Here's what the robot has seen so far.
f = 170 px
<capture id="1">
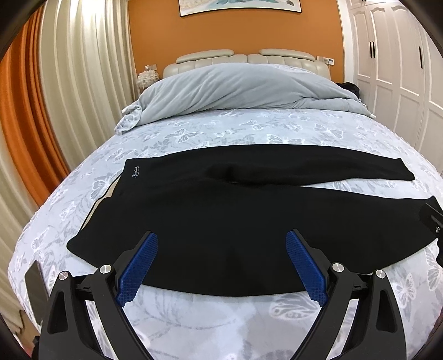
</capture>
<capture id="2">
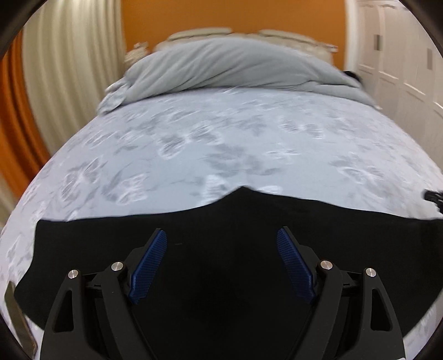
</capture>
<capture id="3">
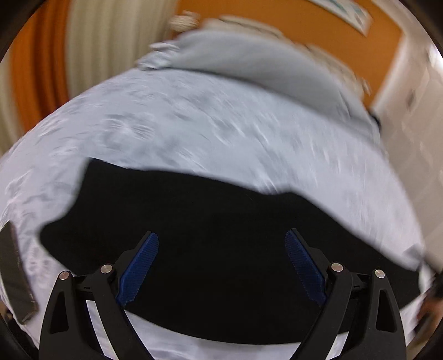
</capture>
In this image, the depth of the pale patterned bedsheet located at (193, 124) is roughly 38.5cm.
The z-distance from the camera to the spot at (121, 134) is 30.3cm.
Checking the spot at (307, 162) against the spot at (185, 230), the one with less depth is the spot at (185, 230).
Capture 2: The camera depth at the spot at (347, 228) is 17.4cm.
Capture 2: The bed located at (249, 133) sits 37.7cm from the camera.
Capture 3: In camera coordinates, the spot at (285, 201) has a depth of 26.6cm.
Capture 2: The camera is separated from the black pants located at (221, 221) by 18.6cm.
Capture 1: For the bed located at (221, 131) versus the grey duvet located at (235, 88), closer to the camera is the bed.
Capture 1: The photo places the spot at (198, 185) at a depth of 31.5cm.
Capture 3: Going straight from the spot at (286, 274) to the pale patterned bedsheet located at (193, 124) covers 35.7cm.
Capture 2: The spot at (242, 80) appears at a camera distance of 70.2cm.
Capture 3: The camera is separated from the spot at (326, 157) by 46.7cm.
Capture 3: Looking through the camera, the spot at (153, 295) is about 15.4cm away.
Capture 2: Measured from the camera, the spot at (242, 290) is 13.8cm away.
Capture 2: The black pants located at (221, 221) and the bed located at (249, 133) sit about 25.7cm from each other.
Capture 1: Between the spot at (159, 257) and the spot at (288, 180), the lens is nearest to the spot at (159, 257).
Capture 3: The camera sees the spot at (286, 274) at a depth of 19.9cm.
